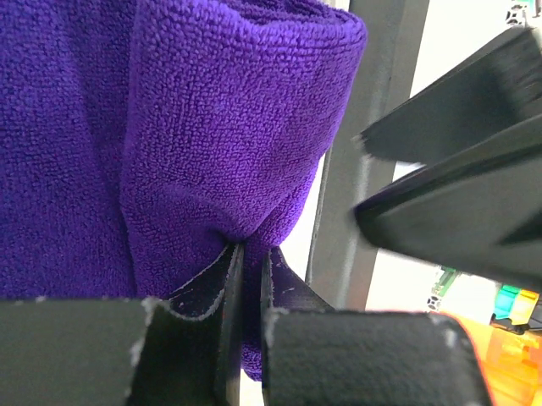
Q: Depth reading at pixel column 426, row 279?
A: 23in
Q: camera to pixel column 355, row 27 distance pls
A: 4in
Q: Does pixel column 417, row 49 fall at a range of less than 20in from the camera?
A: yes
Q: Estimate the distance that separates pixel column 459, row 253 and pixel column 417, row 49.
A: 10in
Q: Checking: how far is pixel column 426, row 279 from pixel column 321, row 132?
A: 22in
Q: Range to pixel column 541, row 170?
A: 3in
